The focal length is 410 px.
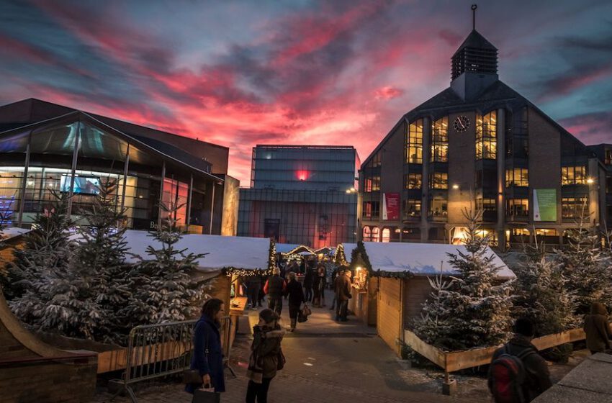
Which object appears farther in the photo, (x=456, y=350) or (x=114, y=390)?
(x=456, y=350)

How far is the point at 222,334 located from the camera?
9.76 meters

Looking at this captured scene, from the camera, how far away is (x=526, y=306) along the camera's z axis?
466 inches

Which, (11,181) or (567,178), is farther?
(567,178)

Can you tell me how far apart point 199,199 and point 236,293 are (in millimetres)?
28965

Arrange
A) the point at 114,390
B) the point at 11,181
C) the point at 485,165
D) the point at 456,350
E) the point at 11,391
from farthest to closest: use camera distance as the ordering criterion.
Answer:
the point at 485,165 → the point at 11,181 → the point at 456,350 → the point at 114,390 → the point at 11,391

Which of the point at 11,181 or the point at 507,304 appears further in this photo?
the point at 11,181

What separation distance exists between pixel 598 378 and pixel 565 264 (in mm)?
12716

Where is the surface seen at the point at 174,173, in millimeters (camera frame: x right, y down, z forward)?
(-12258, -2586, 38250)

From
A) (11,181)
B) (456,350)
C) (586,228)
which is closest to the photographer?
(456,350)

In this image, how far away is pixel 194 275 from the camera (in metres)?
10.1

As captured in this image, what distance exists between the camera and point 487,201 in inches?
2032

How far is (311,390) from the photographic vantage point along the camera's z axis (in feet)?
27.0

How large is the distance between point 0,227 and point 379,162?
53898 millimetres

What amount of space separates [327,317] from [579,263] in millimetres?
9372

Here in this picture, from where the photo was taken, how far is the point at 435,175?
55.6 meters

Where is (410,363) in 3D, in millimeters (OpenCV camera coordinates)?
(2640, 4121, 10406)

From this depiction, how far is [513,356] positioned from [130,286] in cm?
818

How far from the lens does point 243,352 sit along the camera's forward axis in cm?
1104

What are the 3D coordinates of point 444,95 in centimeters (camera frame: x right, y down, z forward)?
(2098, -1607, 6206)

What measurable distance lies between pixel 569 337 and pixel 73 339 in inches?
491

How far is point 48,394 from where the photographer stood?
19.3 ft

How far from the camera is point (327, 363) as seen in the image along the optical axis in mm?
10305
